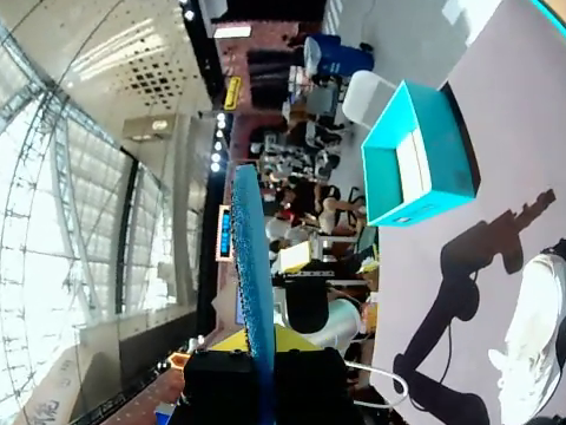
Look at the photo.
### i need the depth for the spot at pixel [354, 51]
Maybe 263.5 centimeters.

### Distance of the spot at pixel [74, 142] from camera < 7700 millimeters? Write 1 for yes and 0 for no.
1

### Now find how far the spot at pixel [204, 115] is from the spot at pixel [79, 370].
671.0 centimeters or so.

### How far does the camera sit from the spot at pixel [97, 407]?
It's 257.8 centimeters away.

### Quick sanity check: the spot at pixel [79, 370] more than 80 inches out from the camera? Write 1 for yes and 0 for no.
1

